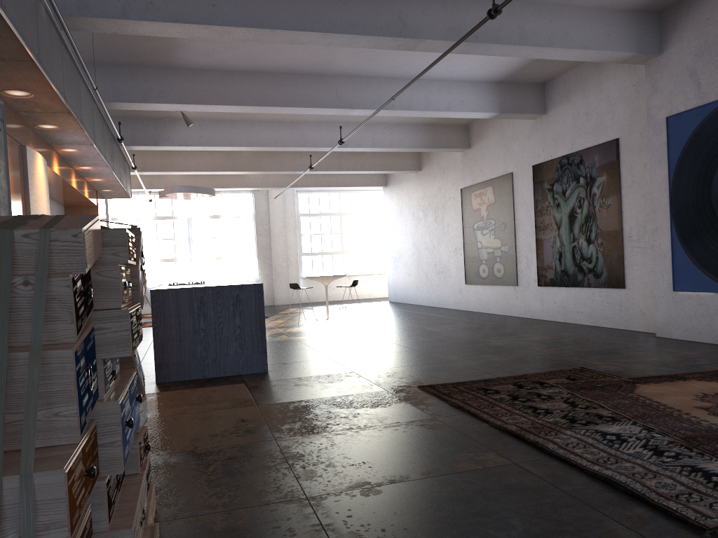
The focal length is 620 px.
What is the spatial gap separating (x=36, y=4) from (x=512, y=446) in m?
4.68

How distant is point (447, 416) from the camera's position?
434cm

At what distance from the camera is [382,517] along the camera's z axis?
265 centimetres

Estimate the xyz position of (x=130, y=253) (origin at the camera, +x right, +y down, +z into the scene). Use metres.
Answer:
(-0.87, -0.10, 2.13)

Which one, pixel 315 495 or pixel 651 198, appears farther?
pixel 651 198

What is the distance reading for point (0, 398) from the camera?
4.59ft

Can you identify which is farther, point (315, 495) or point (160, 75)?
point (160, 75)

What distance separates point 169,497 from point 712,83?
6854 millimetres

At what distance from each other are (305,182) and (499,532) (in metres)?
16.1

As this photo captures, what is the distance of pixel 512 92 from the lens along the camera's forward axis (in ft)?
33.4

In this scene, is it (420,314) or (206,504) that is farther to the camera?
(420,314)

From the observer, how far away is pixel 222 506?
287 centimetres

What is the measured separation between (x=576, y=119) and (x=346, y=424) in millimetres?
7124

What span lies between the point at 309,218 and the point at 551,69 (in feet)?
41.1

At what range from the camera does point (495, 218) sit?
12246 millimetres

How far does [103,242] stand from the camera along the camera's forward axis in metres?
2.03

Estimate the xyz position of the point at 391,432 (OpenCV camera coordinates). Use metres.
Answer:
(0.04, 0.97, 3.99)

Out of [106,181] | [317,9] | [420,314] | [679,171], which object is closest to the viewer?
[317,9]

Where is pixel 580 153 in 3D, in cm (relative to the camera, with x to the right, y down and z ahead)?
(299, -198, 952)

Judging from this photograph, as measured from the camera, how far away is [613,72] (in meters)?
8.72

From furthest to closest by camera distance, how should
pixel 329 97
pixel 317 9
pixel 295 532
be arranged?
pixel 329 97, pixel 317 9, pixel 295 532

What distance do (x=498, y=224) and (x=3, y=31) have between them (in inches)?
370

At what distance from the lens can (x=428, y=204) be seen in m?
15.6
